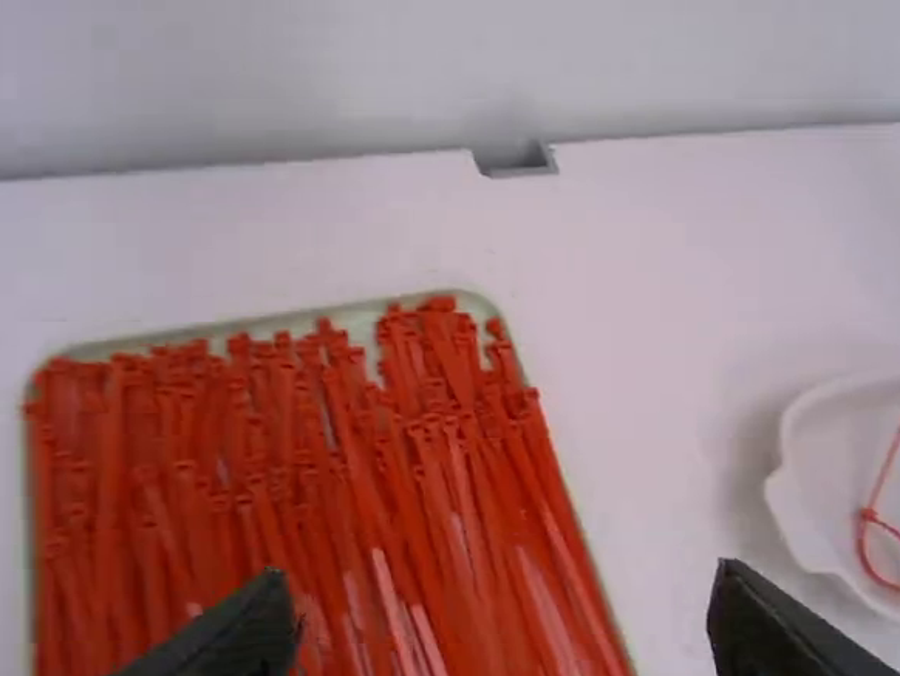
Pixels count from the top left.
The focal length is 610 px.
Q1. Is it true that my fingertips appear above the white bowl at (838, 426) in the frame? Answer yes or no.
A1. No.

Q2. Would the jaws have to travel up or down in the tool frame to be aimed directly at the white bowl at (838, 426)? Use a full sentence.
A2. For pointing at the white bowl at (838, 426), the required vertical shift in the gripper's frame is down.

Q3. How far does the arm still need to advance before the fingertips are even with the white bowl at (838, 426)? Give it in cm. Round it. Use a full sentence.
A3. Along the gripper's pointing direction, the white bowl at (838, 426) lies ahead of the fingertips by 29 cm.

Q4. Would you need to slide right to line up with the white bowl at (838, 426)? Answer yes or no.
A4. Yes.

